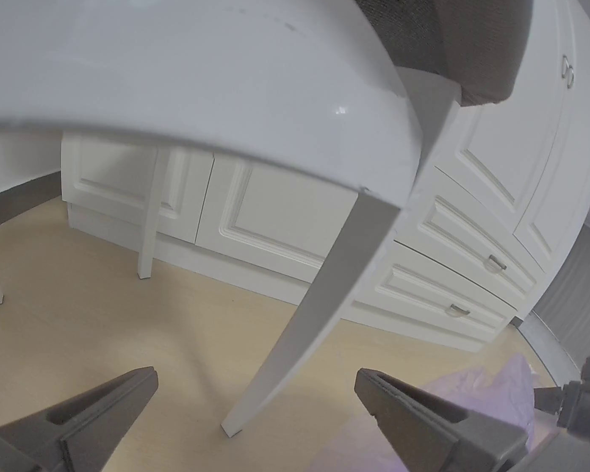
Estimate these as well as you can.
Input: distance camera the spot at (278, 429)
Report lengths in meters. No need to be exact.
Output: 0.26 meters or so.
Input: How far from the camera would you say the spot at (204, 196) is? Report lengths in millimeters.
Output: Estimated at 423 millimeters.
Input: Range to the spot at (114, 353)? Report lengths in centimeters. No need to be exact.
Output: 24 centimeters.
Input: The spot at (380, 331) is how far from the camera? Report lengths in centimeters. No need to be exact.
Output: Roughly 63 centimeters from the viewpoint.
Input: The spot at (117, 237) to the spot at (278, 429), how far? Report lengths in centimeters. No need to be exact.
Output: Around 57 centimeters.
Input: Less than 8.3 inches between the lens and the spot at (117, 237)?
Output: No
